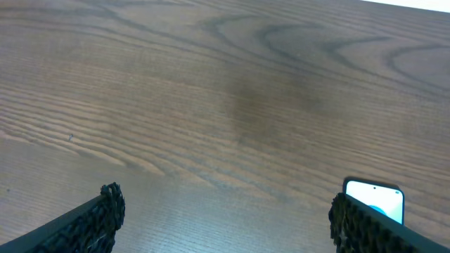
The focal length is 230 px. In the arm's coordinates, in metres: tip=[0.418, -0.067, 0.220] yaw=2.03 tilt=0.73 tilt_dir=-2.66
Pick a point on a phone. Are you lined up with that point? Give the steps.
Phone: pixel (382, 195)
Where the gripper would land if lowered straight down: (228, 195)
Offset right in the image ≈ 0.202 m
Offset up in the image ≈ 0.002 m
Image right, in the arm's axes = (cos(yaw), sin(yaw)) = (cos(2.03), sin(2.03)) = (-0.443, 0.896)
Image up, in the arm's axes = (-sin(yaw), cos(yaw)) = (-0.896, -0.443)
Move = offset right × image right + offset up × image up = 0.202 × (-0.443, 0.896) + 0.002 × (-0.896, -0.443) = (-0.091, 0.180) m
Target = tip + move = (0.418, -0.067) + (-0.091, 0.180) = (0.327, 0.113) m
Distance to move = √((-0.091)² + 0.180²) = 0.202 m
Lined up (within 0.02 m)? 0.202 ≥ 0.02, so no
